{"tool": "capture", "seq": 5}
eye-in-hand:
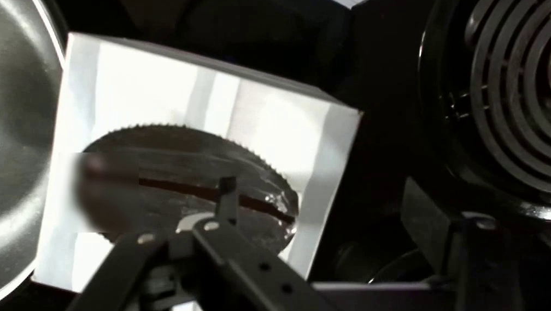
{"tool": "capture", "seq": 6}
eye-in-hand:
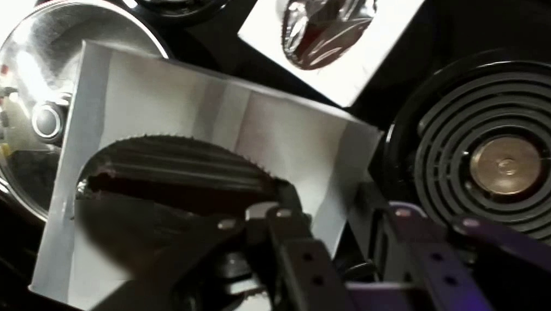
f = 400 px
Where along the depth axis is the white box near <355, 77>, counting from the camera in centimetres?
About 33.1 cm.
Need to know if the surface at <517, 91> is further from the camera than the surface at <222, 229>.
Yes.
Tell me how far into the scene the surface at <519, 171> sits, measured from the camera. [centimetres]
About 42.6 cm.
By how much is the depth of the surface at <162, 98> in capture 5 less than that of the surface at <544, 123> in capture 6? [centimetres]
26.1 cm.
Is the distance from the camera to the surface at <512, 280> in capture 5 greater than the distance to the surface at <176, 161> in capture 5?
No.
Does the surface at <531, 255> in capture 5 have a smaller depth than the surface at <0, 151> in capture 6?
Yes.
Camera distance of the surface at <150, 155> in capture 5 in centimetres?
About 16.1 cm.
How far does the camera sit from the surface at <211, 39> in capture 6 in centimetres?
About 47.8 cm.
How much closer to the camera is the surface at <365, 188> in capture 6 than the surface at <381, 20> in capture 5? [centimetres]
11.4 cm.
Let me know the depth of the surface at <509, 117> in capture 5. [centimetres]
About 28.9 cm.
